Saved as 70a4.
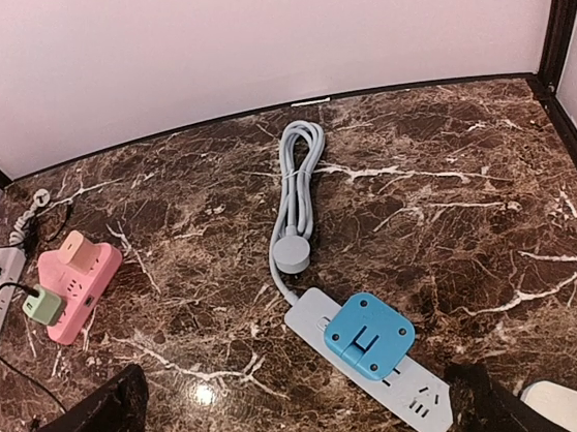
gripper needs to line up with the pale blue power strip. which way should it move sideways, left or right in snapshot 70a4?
right
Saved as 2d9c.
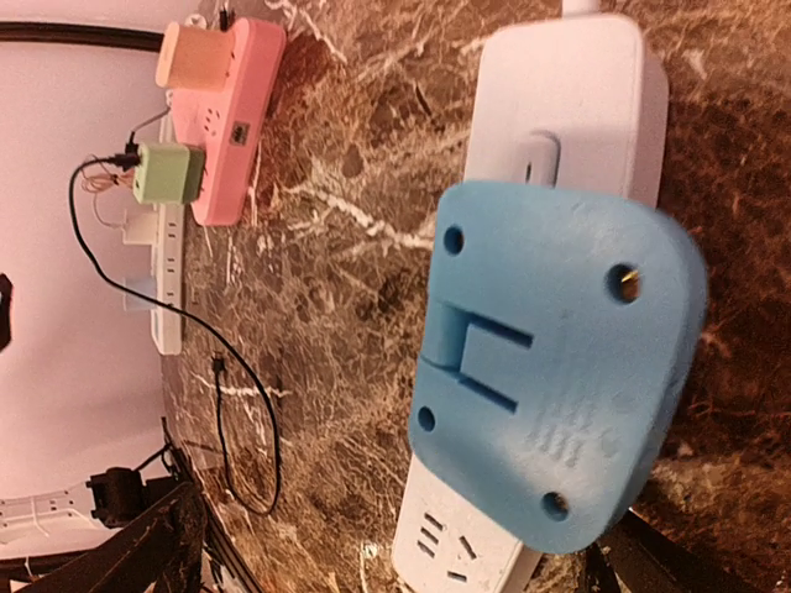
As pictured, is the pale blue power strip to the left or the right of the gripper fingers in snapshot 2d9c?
right
